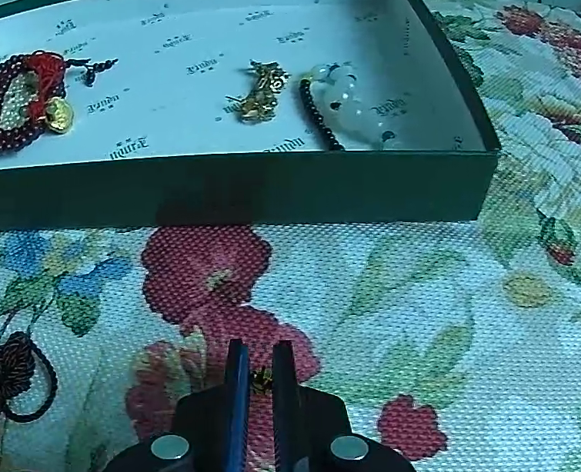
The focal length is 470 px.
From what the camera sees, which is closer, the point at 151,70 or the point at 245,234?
the point at 245,234

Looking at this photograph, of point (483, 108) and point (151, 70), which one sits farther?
point (151, 70)

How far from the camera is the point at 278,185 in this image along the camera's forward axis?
0.162 meters

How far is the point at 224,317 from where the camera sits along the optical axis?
0.154 m

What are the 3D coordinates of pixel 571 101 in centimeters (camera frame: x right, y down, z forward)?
(16.8, -7.9, 23.9)

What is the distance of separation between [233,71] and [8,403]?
0.201m

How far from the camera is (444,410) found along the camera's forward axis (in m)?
0.131

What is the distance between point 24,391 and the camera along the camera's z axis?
0.133m

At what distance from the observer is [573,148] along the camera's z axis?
8.28 inches

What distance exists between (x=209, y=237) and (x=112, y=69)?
0.512ft

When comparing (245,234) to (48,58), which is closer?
(245,234)

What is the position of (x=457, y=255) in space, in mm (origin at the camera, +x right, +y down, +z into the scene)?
(62, 7, 167)

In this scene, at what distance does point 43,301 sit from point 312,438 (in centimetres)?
12.2

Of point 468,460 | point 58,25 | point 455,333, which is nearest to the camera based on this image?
point 468,460

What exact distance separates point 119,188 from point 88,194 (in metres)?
0.014

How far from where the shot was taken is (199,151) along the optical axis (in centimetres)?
20.9

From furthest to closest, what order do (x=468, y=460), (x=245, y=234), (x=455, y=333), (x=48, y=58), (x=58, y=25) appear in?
(x=58, y=25), (x=48, y=58), (x=245, y=234), (x=455, y=333), (x=468, y=460)

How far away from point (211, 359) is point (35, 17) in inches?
12.32

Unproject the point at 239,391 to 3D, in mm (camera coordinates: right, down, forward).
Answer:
(-11, 34, 99)

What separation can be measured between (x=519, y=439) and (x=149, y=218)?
0.151 m

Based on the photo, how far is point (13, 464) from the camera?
0.118 metres

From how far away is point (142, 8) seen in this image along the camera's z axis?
12.05 inches

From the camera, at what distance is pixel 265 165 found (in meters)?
0.154
